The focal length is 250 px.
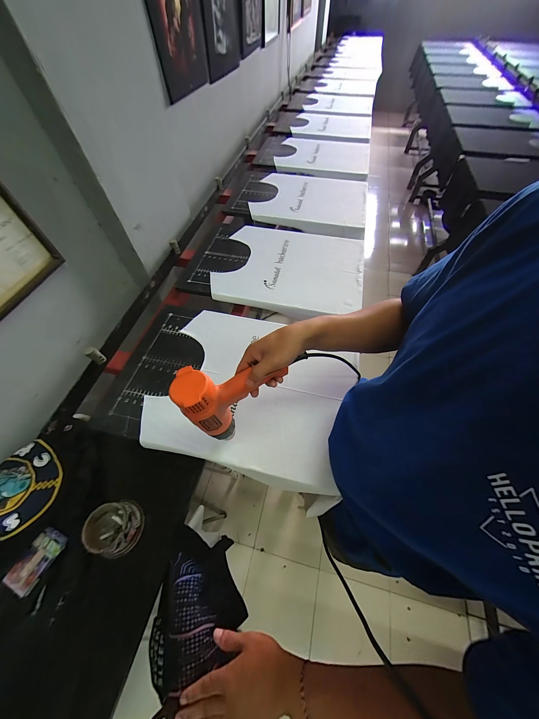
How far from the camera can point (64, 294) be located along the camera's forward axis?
690mm

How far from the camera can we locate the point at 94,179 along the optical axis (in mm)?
626

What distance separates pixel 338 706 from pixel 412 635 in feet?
4.05

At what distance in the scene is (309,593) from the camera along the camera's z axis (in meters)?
1.09

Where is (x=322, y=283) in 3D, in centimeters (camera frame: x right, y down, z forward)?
(17.8, -25.3, 82.0)

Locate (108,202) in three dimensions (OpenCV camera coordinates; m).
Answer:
(-0.444, -0.431, 0.678)

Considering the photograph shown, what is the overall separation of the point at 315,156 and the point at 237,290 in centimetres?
117.8

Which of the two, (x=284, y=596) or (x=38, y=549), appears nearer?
(x=38, y=549)

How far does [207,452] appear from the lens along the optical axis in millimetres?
533

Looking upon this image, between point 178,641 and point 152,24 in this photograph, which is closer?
point 178,641

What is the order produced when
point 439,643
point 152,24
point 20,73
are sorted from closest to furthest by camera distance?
1. point 20,73
2. point 152,24
3. point 439,643

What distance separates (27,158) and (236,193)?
86.8 centimetres

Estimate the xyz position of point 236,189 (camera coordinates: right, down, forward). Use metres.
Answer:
(-0.162, -0.845, 1.225)

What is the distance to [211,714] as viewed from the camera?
34.4cm

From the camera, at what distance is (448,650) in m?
1.02

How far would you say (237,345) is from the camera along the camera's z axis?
0.69 metres

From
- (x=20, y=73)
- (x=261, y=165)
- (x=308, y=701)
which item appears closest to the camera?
(x=308, y=701)

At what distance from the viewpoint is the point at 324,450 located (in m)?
0.54

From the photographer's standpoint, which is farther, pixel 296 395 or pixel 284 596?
pixel 284 596

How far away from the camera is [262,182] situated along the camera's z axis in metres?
1.24

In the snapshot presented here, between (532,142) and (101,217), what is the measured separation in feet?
9.14

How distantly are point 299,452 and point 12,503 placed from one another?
0.63 metres

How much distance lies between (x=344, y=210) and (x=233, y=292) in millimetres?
715
